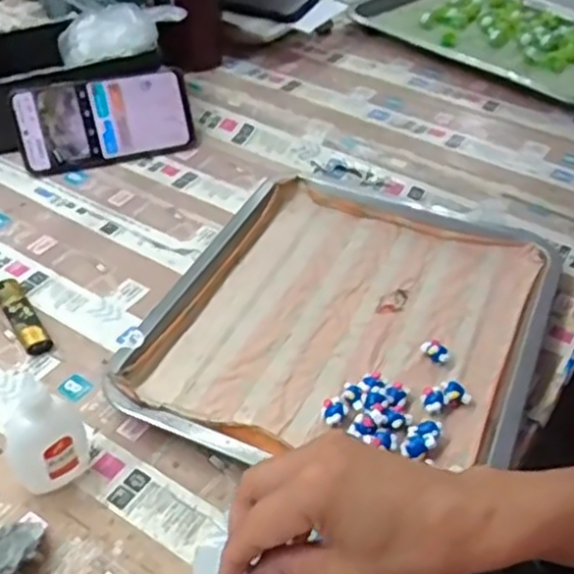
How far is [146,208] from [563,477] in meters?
0.42

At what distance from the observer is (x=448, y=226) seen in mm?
612

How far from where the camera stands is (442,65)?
2.535 feet

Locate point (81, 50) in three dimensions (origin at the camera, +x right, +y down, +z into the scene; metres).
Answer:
(-0.192, -0.220, 0.678)

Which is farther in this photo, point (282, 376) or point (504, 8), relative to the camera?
point (504, 8)

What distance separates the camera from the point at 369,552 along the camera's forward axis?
1.024 feet

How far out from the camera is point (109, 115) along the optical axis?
666 mm

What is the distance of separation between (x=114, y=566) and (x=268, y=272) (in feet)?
0.90

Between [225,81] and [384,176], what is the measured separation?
0.20m

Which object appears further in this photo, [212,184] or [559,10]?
[559,10]

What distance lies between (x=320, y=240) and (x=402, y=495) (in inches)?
12.91

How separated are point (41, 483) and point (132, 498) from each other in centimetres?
5.4

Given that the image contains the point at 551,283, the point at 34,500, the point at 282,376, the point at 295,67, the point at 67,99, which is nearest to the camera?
the point at 34,500

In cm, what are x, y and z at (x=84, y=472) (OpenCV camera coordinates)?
(-12.5, 11.4, 43.2)

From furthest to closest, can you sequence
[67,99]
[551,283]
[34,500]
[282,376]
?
[67,99]
[551,283]
[282,376]
[34,500]

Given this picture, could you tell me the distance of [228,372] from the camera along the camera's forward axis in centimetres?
49.7

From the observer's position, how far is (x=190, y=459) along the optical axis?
1.460 ft

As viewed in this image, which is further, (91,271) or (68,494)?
(91,271)

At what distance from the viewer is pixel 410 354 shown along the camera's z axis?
0.52 metres

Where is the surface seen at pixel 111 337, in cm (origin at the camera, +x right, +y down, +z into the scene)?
(-12.9, 3.7, 52.3)

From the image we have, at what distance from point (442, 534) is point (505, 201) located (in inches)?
14.85

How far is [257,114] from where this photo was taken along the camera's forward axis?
724 millimetres

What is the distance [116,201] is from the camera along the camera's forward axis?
2.094 feet
